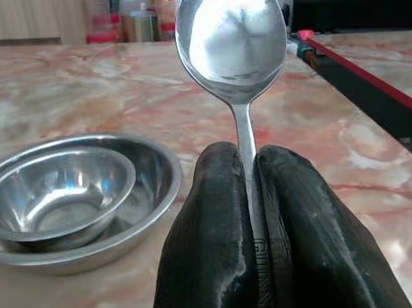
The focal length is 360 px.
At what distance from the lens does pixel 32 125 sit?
0.48m

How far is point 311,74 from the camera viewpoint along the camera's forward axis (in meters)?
0.66

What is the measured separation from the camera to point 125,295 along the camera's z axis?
0.23m

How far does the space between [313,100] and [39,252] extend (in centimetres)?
42.9

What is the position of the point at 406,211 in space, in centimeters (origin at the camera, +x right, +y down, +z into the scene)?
(16.9, 4.9, 30.3)

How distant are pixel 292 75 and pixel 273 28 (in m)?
0.55

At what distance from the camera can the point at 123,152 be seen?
0.32 meters

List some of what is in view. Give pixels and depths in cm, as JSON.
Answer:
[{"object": "metal spoon", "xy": [231, 26], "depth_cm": 13.0}]

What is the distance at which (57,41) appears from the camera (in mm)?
1036

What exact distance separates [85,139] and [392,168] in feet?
0.99

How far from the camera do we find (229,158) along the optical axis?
0.275 ft

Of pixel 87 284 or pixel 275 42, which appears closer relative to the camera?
pixel 275 42

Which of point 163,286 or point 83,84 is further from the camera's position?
point 83,84

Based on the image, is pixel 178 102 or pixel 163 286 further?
pixel 178 102

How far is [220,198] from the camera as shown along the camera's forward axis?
68 millimetres

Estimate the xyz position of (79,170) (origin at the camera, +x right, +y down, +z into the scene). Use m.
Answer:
(-0.107, 0.014, 0.307)

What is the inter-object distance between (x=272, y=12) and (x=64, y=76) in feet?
2.05

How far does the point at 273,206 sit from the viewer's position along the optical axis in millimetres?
74
